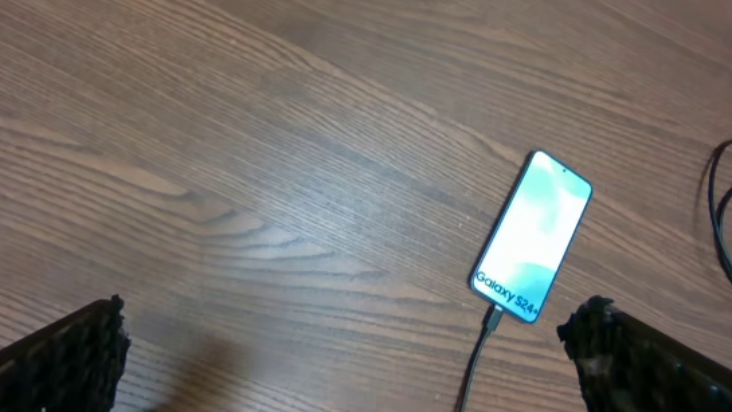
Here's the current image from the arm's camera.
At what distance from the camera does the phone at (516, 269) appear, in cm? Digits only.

41.1

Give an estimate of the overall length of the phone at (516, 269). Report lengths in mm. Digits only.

154

